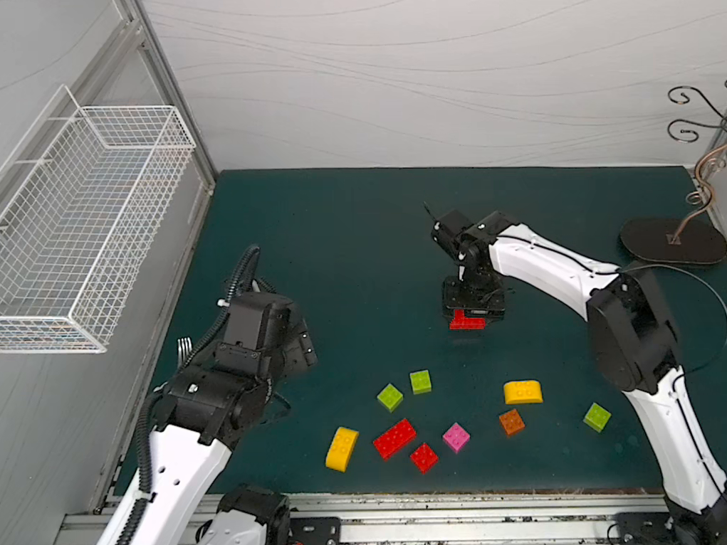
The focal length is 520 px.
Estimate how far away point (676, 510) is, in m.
0.677
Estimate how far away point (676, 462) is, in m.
0.632
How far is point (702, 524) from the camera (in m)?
0.650
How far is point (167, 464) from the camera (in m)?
0.461
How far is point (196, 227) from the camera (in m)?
1.198
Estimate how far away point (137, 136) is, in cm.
81.4
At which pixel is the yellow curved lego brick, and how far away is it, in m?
(515, 391), 0.887 m
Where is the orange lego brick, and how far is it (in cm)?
(512, 421), 85.3 cm
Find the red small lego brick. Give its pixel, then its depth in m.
(424, 457), 0.813 m
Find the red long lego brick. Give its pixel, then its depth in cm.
(391, 442), 82.6 cm
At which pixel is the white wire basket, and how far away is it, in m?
(50, 250), 0.699 m
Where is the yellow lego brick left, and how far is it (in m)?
(344, 440), 0.832 m
